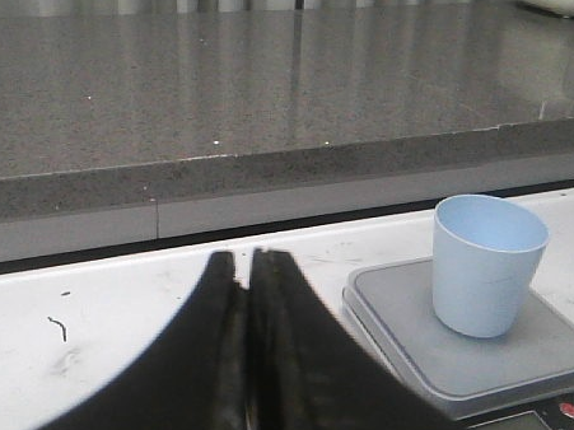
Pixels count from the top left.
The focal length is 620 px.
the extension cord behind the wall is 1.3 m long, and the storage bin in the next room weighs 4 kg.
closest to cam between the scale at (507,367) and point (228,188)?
scale at (507,367)
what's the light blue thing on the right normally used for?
it's normally used for holding drinks.
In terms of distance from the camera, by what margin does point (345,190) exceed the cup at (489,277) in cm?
23.2
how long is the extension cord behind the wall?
the extension cord is 1.3 m long.
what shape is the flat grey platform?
rectangular with rounded corners
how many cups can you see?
there's just one cup.
